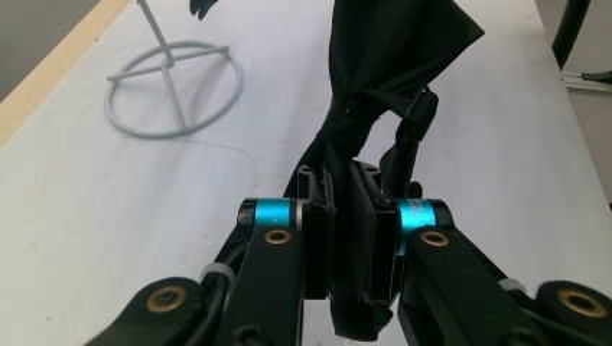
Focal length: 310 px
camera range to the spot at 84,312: 8.2 in
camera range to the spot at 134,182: 10.2 in
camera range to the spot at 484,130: 10.7 in
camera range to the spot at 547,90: 11.6 in
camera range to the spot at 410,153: 3.4 in
